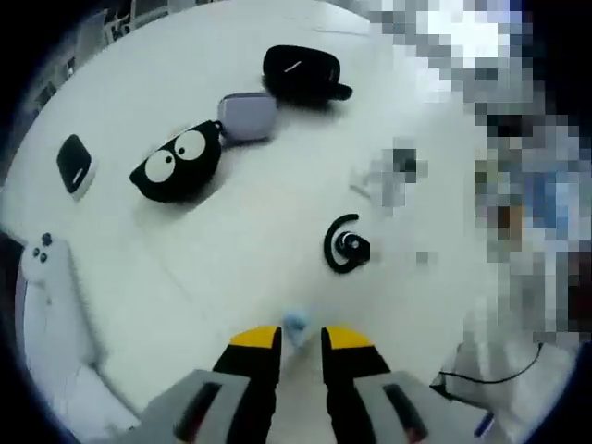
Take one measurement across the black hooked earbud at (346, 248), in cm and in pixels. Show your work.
Actual size ≈ 4.1 cm
Edge pixels: (335, 220), (354, 268)
Size in pixels = sqrt((354 - 335)^2 + (268 - 220)^2) = 52 px
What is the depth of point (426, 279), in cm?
17.4
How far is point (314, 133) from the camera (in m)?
0.173
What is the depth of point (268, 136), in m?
0.160
